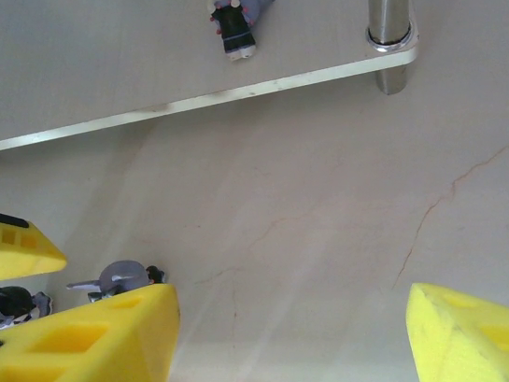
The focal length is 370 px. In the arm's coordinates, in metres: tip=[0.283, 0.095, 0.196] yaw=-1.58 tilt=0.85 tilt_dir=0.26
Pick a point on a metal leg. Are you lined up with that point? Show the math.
Metal leg: at (388, 12)
Where the gripper would land, going straight down: (364, 302)
Error right in the picture ≈ 0.034 m
Error up in the picture ≈ 0.164 m
Picture right, in the arm's axes = (cos(yaw), sin(yaw)) = (cos(-1.58), sin(-1.58)) = (-0.009, -1.000)
Picture up, in the arm's axes = (-sin(yaw), cos(yaw)) = (1.000, -0.009)
Move = error right × picture right + error up × picture up = 0.034 × (-0.009, -1.000) + 0.164 × (1.000, -0.009) = (0.164, -0.035) m
Goal = tip + move = (0.283, 0.095) + (0.164, -0.035) = (0.447, 0.060) m
Length of the move = √(0.164² + (-0.035)²) = 0.168 m
Lined up (within 0.02 m)? 0.168 ≥ 0.02, so no
